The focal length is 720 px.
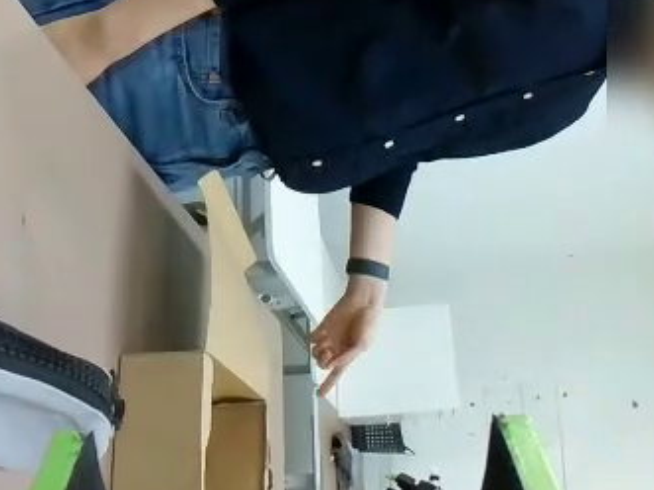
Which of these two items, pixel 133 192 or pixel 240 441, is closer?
pixel 133 192

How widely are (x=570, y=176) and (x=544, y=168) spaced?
135mm

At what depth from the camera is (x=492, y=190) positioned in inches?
118.31

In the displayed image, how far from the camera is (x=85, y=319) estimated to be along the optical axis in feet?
1.926

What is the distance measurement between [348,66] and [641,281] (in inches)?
126.99

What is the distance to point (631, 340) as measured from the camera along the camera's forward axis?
11.368 ft

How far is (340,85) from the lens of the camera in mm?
799

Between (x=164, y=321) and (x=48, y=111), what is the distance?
0.295m

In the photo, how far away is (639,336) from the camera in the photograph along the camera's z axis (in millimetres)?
3460

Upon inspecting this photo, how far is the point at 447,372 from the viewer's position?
8.051ft

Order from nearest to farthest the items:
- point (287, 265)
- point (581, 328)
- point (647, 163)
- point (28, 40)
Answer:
1. point (28, 40)
2. point (287, 265)
3. point (647, 163)
4. point (581, 328)

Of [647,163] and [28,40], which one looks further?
[647,163]

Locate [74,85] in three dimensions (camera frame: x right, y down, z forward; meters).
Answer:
(-0.226, -0.143, 0.604)

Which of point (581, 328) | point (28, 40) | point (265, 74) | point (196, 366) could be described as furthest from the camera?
point (581, 328)

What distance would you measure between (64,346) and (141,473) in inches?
5.59

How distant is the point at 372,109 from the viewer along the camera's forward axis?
0.813m

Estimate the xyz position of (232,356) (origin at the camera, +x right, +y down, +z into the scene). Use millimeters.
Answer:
(-95, 114, 717)

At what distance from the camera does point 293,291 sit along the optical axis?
1.530 m

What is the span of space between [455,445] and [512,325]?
2.220ft

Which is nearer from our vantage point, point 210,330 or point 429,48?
point 210,330

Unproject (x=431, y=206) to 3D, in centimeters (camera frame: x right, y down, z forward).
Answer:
(46.6, -16.8, 314.4)

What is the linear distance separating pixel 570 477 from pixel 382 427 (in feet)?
3.845

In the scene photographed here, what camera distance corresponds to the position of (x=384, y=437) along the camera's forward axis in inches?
112.62
